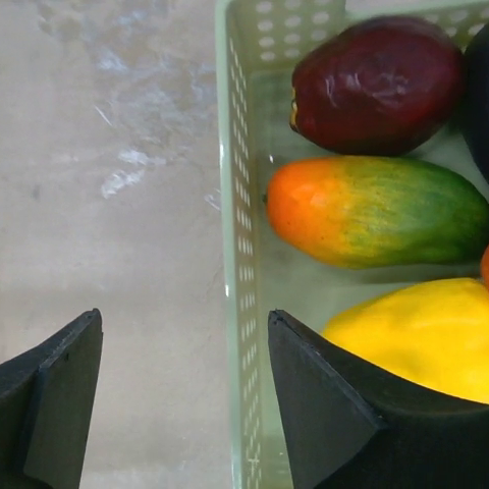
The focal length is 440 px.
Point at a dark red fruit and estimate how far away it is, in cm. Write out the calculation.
Position in the image: (378, 80)
Edges: (292, 81), (463, 89)
Apparent span = √((463 − 292)² + (89 − 81)²) = 171 px
True span ≈ 8.4 cm
Distance from the camera = focal length × true span ÷ apparent span = 440 × 8.4 ÷ 171 = 21.6 cm
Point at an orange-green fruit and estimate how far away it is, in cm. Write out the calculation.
Position in the image: (370, 211)
Edges: (380, 157), (380, 266)
Apparent span = 266 − 157 = 109 px
True span ≈ 5.7 cm
Distance from the camera = focal length × true span ÷ apparent span = 440 × 5.7 ÷ 109 = 23.0 cm
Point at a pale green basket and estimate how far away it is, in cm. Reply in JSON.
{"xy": [270, 31], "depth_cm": 24.7}
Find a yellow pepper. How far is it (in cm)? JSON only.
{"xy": [429, 330], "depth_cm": 20.2}
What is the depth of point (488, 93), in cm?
21.6
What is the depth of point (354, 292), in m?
0.27
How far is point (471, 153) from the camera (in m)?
0.24
